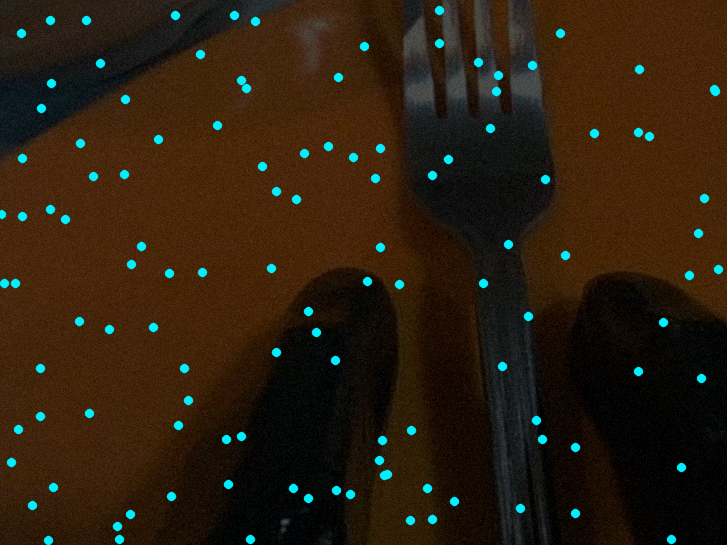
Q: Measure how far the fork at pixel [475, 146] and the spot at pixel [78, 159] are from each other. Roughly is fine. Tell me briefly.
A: I get 7 centimeters.
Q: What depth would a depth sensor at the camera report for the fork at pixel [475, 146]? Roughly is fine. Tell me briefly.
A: Close to 11 centimeters.
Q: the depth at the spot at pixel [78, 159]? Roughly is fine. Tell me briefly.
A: 12 centimeters from the camera.
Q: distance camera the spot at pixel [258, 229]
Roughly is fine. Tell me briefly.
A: That's 11 centimeters.
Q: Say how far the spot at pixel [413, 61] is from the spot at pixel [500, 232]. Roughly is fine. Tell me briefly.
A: Roughly 4 centimeters.
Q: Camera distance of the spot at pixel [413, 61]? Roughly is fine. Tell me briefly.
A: 12 centimeters or so.
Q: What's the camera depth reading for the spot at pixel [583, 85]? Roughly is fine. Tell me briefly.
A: Maybe 11 centimeters.
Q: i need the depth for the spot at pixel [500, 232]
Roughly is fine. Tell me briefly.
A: 11 centimeters, roughly.
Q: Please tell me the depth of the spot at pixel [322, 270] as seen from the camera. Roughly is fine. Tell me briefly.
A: Around 11 centimeters.
